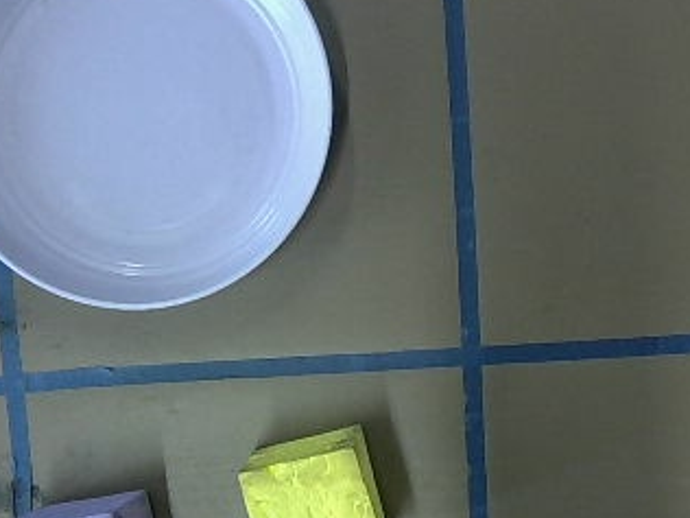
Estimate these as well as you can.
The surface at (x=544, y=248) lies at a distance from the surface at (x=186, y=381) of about 8 in.
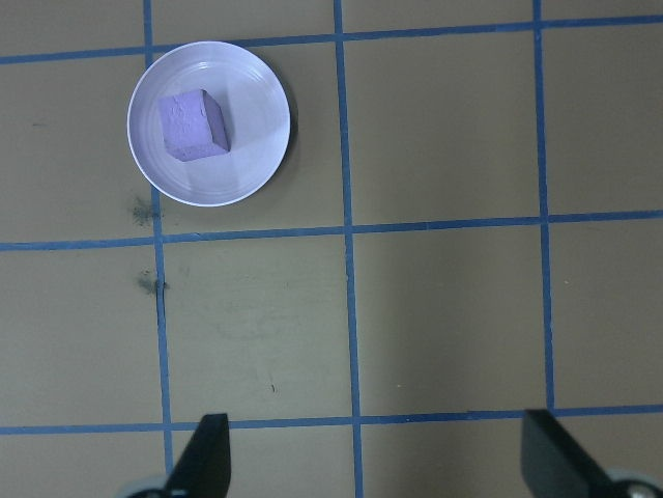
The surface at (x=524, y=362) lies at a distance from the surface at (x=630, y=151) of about 11 in.
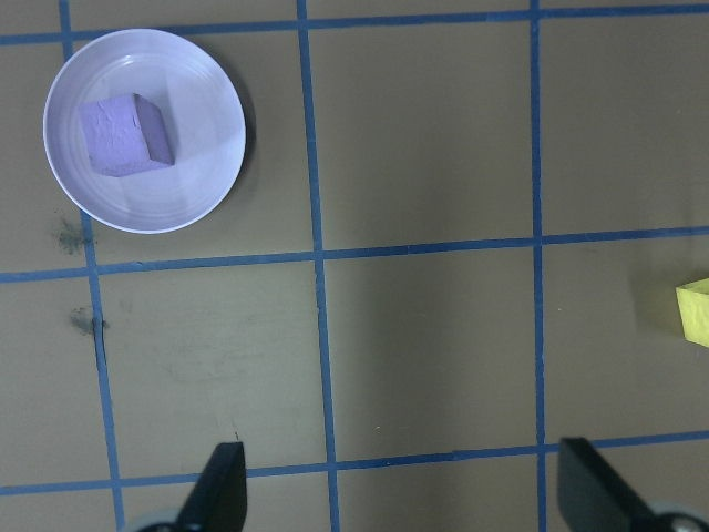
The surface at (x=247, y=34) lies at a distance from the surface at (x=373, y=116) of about 6 in.
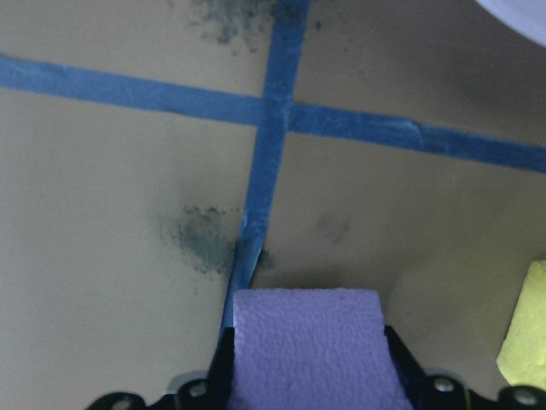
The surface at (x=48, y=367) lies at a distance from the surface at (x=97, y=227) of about 3 in.
